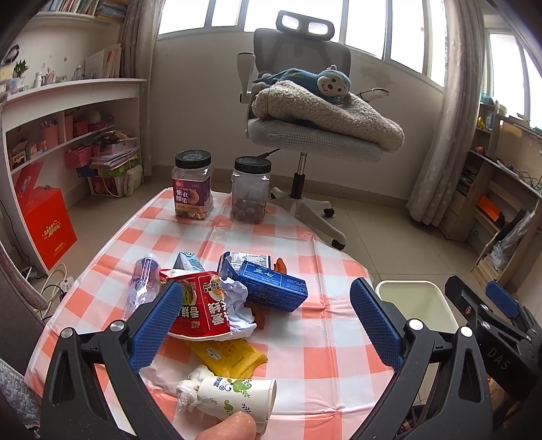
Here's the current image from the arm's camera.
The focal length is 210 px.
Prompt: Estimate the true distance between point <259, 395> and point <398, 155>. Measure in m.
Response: 1.625

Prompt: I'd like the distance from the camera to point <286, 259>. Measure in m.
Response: 0.457

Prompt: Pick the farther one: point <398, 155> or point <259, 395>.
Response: point <398, 155>

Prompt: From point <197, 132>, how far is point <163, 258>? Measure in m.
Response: 1.109

